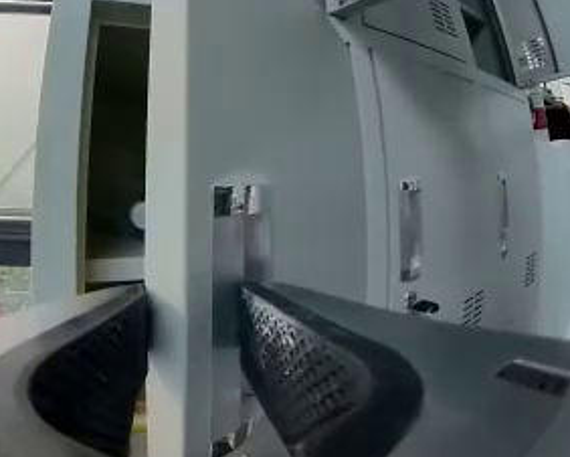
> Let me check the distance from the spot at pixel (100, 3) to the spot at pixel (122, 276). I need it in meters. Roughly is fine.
0.23 m
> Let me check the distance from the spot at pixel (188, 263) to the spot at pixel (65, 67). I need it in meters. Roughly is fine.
0.17 m
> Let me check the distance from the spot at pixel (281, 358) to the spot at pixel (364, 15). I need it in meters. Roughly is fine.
0.37 m
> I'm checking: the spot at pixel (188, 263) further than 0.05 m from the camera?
yes
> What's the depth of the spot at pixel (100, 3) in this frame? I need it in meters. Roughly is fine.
0.16 m
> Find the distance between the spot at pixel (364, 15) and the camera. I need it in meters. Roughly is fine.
0.31 m
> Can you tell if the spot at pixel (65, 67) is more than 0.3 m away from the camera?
no
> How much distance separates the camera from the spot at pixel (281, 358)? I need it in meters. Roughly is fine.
0.09 m
